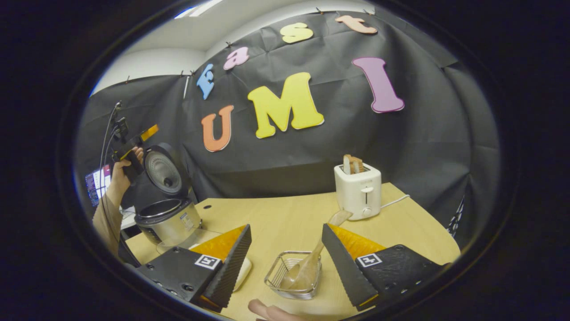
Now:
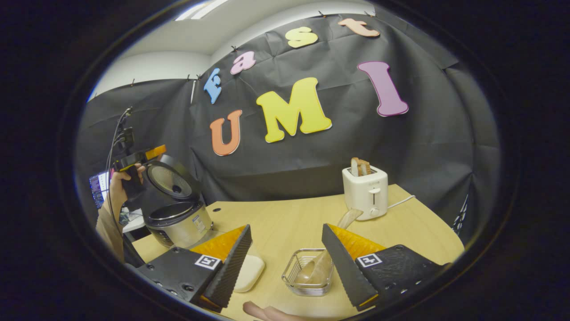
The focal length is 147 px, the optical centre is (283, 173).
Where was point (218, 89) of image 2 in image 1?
[210, 84]
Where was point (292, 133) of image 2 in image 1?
[283, 128]
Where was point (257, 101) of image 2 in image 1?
[248, 96]
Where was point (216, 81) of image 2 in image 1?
[208, 76]
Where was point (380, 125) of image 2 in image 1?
[374, 121]
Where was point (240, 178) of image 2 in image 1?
[230, 175]
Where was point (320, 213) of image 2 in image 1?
[311, 212]
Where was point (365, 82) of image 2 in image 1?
[359, 78]
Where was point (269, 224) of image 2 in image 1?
[258, 222]
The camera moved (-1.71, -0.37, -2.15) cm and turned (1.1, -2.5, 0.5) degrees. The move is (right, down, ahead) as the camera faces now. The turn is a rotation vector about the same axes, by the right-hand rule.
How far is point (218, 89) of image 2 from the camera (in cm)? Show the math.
Same point in image 1: (210, 84)
Lens distortion: too large to triangulate
Depth by eye ≈ 85.7 cm
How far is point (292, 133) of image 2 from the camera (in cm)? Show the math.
Same point in image 1: (283, 128)
Lens distortion: too large to triangulate
Depth by eye ≈ 68.1 cm
